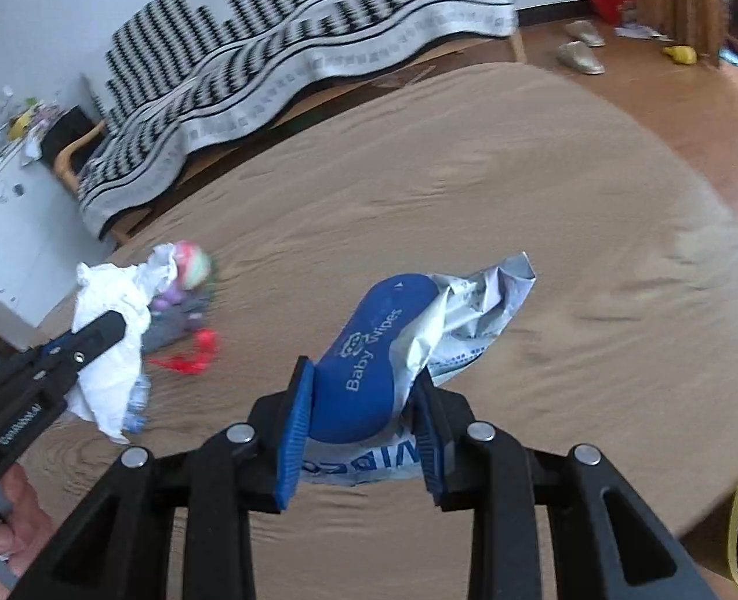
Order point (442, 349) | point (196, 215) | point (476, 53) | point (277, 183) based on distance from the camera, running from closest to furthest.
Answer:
point (442, 349) < point (277, 183) < point (196, 215) < point (476, 53)

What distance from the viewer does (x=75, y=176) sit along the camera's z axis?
0.974m

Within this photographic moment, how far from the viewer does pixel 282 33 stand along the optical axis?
82.9cm

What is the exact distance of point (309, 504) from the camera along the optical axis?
19.5 centimetres

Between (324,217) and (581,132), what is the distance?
26.5cm

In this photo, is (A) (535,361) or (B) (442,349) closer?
(B) (442,349)

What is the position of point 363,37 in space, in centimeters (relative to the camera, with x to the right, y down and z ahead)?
(-1.0, -68.8, 75.0)

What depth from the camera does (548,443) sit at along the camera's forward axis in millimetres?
165

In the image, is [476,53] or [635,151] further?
[476,53]

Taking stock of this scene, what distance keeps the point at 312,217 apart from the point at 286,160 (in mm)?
138

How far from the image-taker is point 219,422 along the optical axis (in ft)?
0.826

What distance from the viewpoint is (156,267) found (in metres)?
0.192

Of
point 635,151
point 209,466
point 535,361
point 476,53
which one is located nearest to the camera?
point 209,466

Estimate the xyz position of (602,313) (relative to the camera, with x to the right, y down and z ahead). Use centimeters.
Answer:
(14.5, 1.1, 18.7)

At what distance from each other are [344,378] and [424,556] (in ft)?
0.440

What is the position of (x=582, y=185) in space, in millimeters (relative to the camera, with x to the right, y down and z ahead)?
(173, -89, 238)

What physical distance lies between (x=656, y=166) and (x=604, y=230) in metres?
0.102

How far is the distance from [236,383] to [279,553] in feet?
0.455

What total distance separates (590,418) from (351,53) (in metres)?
0.965

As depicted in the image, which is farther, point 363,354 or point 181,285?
point 181,285

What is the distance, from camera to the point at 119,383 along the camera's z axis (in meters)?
0.165

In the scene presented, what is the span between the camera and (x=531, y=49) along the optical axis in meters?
1.176

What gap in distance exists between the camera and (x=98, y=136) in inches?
47.43
